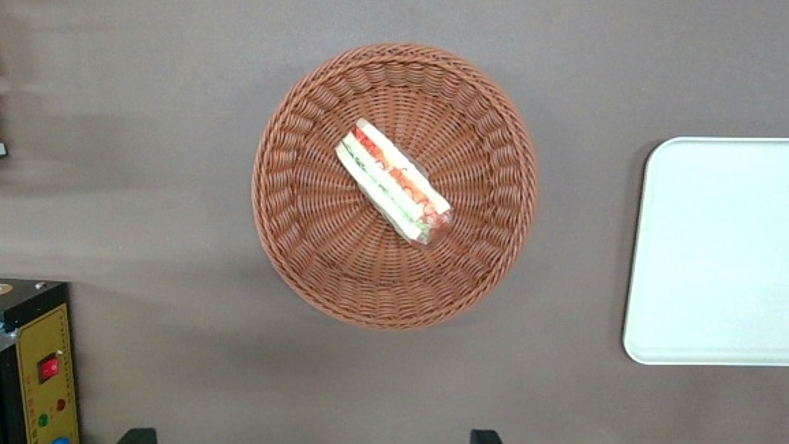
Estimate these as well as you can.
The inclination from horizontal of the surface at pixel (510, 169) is 63°.
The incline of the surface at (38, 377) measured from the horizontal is 89°.
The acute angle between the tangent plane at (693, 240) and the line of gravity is 90°.
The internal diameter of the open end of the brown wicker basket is 0.273 m.
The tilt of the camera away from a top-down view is 9°.
